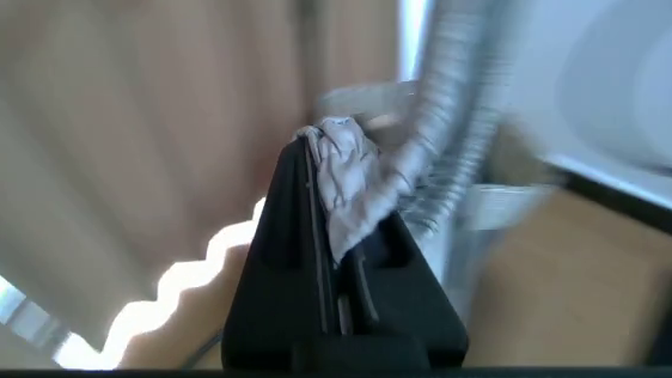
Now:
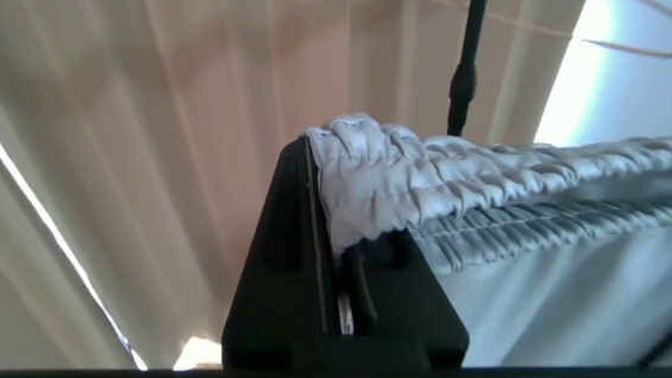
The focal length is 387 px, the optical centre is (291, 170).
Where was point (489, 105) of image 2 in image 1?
[352, 25]
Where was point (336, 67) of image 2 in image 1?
[193, 5]
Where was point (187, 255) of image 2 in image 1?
[88, 227]
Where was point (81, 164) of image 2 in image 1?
out of view
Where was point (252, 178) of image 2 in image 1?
[136, 134]
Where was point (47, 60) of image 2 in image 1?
out of view
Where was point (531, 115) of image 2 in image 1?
[391, 29]
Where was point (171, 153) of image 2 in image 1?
[37, 124]
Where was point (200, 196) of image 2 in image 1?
[85, 164]
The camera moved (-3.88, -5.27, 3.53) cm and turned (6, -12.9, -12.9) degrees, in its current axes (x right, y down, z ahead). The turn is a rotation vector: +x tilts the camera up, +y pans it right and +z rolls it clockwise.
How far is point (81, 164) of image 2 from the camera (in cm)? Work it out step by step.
Match in image 1: out of view, so can't triangulate
Estimated depth ~ 63.9 cm
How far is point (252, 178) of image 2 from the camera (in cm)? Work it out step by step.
Match in image 1: (136, 134)
Lens distortion: small
Corrected for the turn = (136, 134) rotated by (-6, 12.9, 12.9) degrees = (237, 153)
Parallax in y = 153 - 178 = -25 px
Pixels from centre = 153 - 170 = -17 px
Depth = (focal length * move down - pixels from centre * move ahead) / parallax = (387 * (-5.27) - (-17) * 3.53) / (-25) = (-2039.49 - (-60.01)) / (-25) = -1979.48 / (-25) = 79.2 cm
